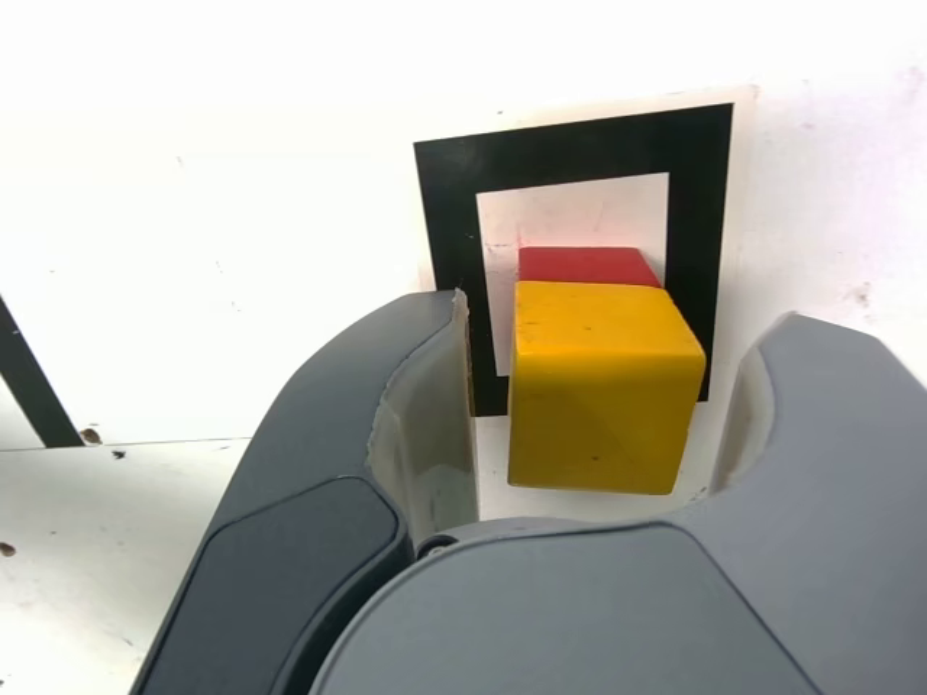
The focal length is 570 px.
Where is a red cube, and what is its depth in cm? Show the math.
Position in the image: (585, 265)
Endpoints: (519, 261), (653, 268)
Size in pixels = sqrt((653 - 519)^2 + (268 - 261)^2) = 134 px
Real size: about 4.0 cm
Distance from the camera = focal length * real size / size in pixels = 570 * 4.0 / 134 = 17.0 cm
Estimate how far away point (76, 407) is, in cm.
24.1
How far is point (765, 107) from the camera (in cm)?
16.7
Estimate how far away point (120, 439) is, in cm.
24.8
